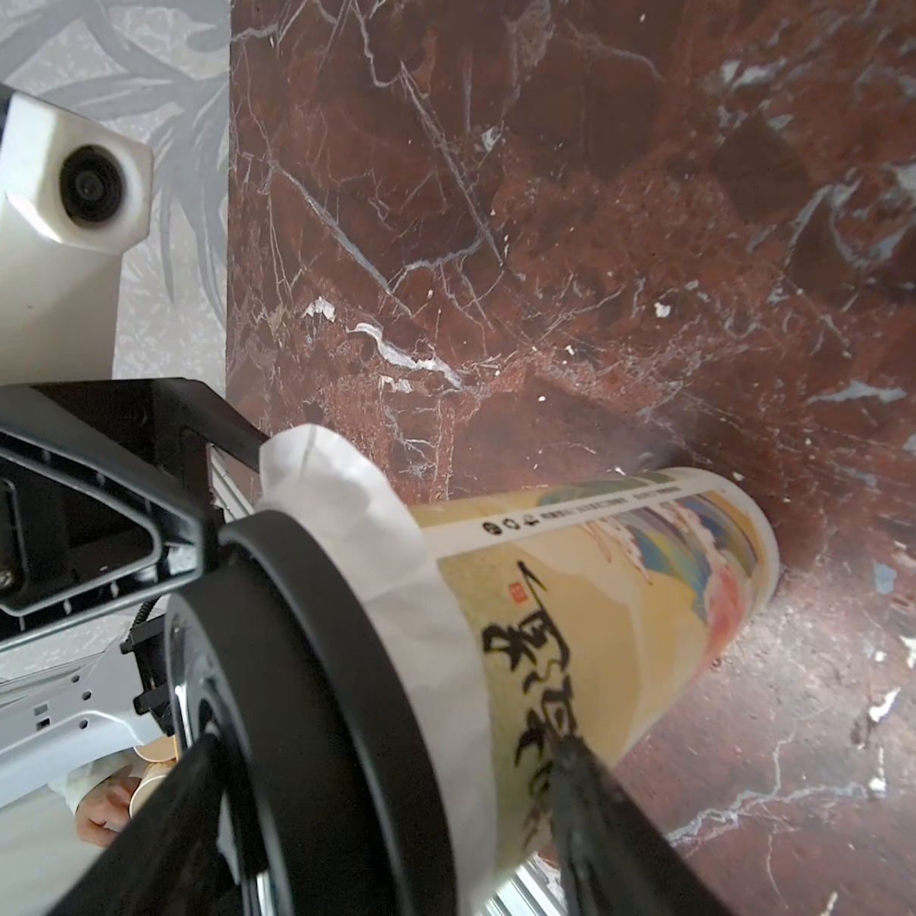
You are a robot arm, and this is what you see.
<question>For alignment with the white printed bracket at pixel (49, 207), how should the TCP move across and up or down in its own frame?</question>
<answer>left 3.6 inches; up 3.3 inches</answer>
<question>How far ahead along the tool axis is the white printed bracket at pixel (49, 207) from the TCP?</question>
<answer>3.5 inches</answer>
